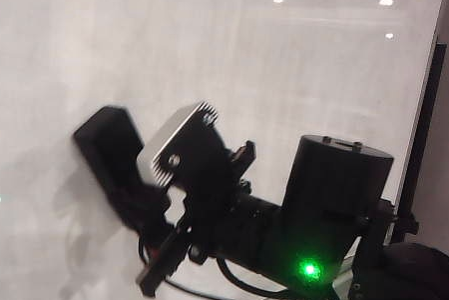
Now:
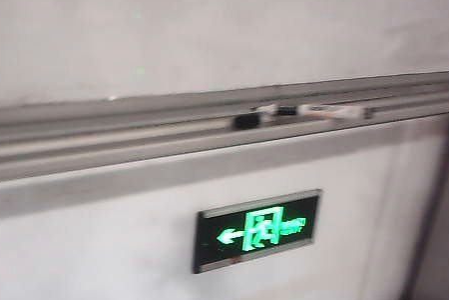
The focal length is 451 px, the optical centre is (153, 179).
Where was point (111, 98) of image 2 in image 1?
out of view
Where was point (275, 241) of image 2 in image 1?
out of view
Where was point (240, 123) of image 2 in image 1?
out of view
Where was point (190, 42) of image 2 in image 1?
out of view
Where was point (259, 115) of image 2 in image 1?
out of view
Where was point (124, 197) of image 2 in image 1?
out of view
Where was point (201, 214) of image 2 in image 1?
out of view
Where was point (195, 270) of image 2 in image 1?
out of view
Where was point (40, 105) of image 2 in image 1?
out of view
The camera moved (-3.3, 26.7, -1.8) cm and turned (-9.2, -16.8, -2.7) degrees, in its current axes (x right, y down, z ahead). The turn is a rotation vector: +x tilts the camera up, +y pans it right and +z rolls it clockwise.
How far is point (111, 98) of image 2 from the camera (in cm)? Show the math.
Match in image 1: out of view, so can't triangulate
Depth ≈ 48.9 cm
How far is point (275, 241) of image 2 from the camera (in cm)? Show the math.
Match in image 1: out of view, so can't triangulate
Depth ≈ 117.6 cm
